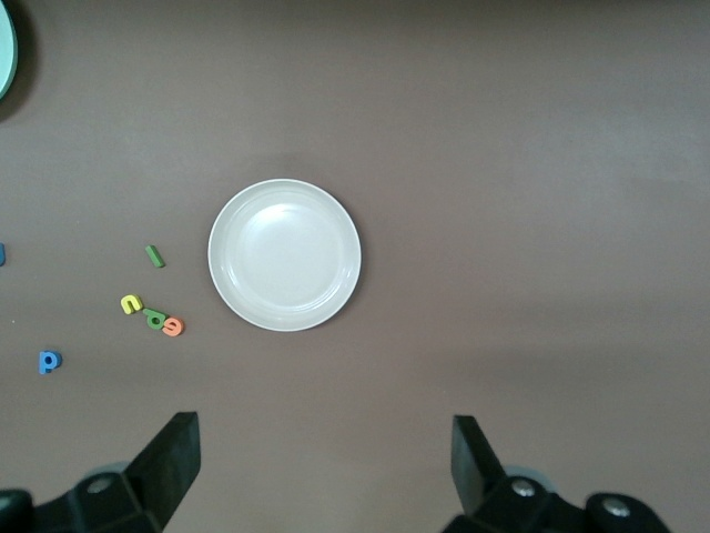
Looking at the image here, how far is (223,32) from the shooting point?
0.546 metres

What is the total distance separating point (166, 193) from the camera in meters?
0.574

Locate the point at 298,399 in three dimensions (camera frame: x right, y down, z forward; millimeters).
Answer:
(-83, 185, 606)

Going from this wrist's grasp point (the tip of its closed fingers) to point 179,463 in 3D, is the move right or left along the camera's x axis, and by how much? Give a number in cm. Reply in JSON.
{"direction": "left", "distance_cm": 4.5}

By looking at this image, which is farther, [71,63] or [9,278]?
[9,278]

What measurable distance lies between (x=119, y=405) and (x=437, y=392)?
45.8cm

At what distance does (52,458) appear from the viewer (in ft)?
2.065

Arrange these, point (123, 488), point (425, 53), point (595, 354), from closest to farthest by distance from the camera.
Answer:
point (123, 488) < point (425, 53) < point (595, 354)

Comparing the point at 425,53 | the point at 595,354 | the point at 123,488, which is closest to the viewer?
the point at 123,488

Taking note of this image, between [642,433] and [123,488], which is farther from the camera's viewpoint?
[642,433]

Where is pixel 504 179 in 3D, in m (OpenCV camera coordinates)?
(0.192, -0.116, 0.560)

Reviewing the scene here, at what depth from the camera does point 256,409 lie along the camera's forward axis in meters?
0.610

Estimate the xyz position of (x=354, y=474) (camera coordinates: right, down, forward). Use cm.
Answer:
(-0.5, 29.8, 61.7)

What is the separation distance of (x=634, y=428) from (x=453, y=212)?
397 millimetres

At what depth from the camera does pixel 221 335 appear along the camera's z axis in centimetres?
59.8

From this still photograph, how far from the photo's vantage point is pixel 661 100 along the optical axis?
54.3 centimetres

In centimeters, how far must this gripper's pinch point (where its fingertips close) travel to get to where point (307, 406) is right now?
46.7

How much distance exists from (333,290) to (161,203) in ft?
0.852

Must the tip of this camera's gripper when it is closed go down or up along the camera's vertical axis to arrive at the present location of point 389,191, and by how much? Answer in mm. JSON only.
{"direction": "up", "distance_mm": 161}

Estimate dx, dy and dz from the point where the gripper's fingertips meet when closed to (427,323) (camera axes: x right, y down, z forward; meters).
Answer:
(0.106, 0.016, 0.423)

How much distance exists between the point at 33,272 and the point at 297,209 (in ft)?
1.257

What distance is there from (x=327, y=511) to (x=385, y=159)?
50.9 cm

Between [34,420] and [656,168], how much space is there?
36.74 inches

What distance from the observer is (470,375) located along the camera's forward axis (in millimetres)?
594

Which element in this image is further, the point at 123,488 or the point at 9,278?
the point at 9,278

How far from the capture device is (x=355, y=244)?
55.4cm

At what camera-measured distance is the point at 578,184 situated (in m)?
0.559
